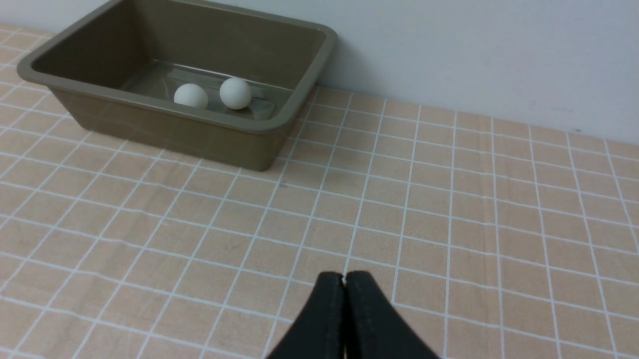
pixel [534, 50] vs pixel [457, 234] farther: Pixel [534, 50].
pixel [567, 262] depth from viewpoint: 0.450m.
pixel [43, 83] observed depth: 0.459m.
measured depth of pixel [161, 335]: 0.374m.
sensor-to-pixel [286, 262] distance: 0.429m.
